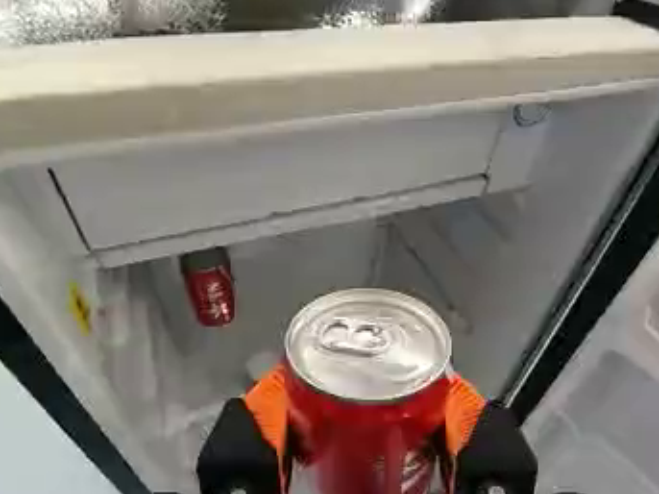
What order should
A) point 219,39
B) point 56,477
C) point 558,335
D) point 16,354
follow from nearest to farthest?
point 219,39
point 16,354
point 558,335
point 56,477

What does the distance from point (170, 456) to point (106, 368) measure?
16.9cm

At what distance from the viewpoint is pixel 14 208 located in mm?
244

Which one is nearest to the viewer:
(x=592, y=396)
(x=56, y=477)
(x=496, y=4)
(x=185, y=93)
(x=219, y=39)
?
(x=185, y=93)

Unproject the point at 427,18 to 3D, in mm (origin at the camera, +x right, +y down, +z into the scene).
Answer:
(60, -135, 289)

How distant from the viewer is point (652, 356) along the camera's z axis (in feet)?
0.99

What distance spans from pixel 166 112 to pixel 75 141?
38mm

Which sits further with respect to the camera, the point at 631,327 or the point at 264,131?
the point at 631,327

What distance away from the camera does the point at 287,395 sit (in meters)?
0.15

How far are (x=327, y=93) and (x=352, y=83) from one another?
0.01m

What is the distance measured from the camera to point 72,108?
200 mm

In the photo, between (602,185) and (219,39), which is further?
(602,185)

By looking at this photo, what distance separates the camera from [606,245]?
379mm

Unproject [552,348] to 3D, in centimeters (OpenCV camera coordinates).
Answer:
(23.5, 10.7, 45.7)

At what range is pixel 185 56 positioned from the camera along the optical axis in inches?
8.92

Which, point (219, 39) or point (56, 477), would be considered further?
point (56, 477)

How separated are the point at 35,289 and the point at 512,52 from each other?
283 mm

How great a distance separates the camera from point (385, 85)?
23.4cm

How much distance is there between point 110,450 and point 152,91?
0.957 feet

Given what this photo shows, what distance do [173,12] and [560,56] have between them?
209mm

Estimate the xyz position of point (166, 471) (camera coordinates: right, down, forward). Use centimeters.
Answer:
(-15.7, 21.7, 43.5)

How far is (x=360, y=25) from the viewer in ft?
0.88

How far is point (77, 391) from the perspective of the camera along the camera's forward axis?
0.31 metres
